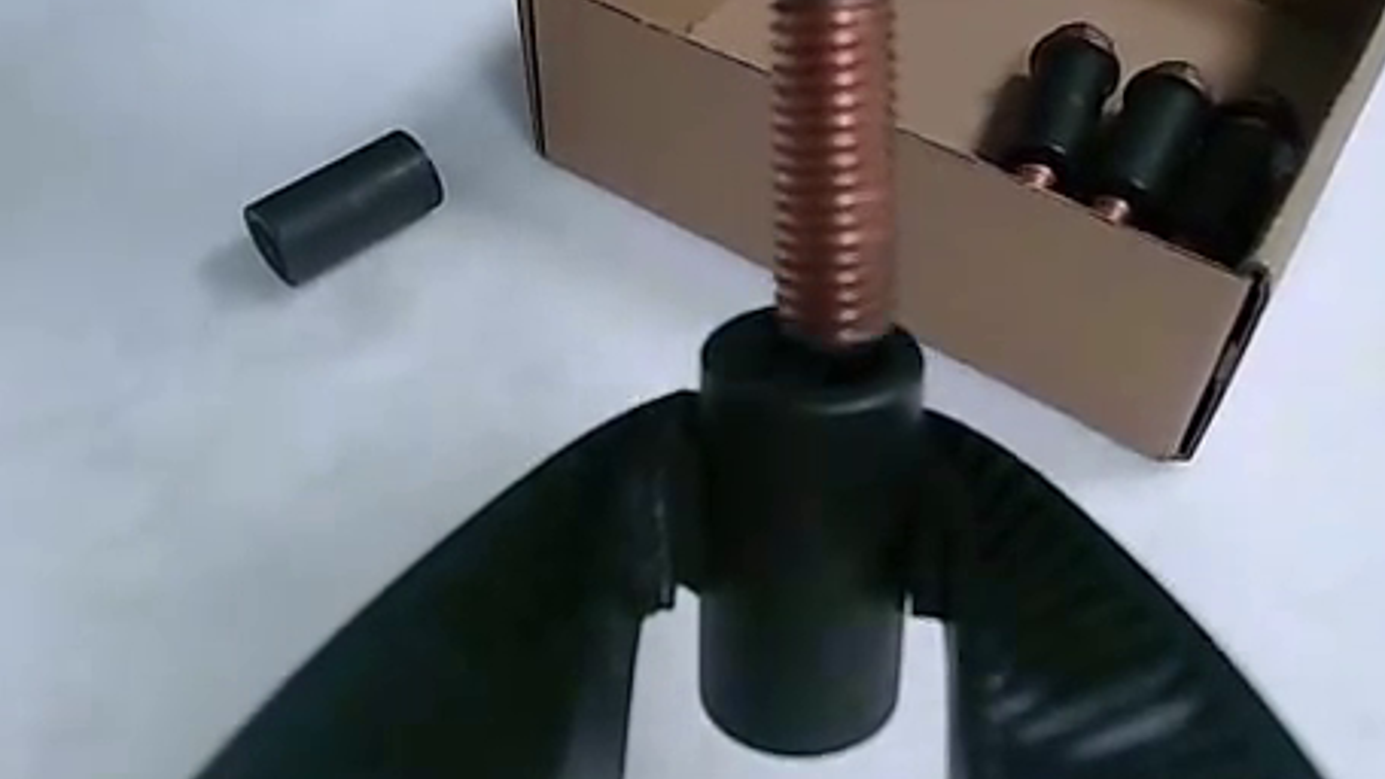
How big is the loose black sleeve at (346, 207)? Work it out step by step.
True size ≈ 3.6 cm
Opposite edges: (261, 252), (431, 164)
Size in pixels = sqrt((431 - 261)^2 + (252 - 164)^2) = 191 px
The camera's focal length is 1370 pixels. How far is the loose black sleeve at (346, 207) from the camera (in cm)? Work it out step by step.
Distance = focal length * true size / size in pixels = 1370 * 3.6 / 191 = 25.8 cm
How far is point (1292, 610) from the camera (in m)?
0.236
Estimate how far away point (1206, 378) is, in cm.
24.3
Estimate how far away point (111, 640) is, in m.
0.214
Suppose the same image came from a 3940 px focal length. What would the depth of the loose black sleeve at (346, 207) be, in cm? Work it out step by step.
Distance = focal length * true size / size in pixels = 3940 * 3.6 / 191 = 74.3 cm
